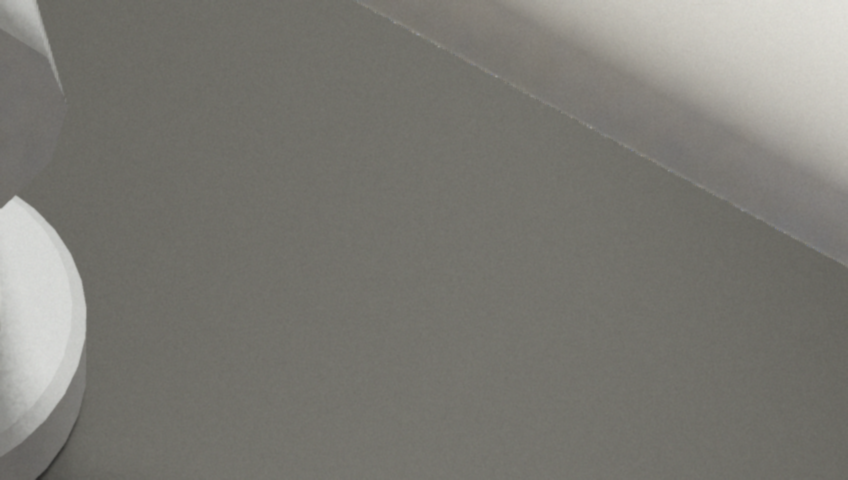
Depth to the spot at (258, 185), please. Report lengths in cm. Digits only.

70.7

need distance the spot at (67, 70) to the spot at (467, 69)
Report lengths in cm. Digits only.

13.4

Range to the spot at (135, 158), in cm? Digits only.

70.7

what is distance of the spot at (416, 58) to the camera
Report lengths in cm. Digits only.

74.6

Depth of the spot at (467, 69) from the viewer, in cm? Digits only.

74.5

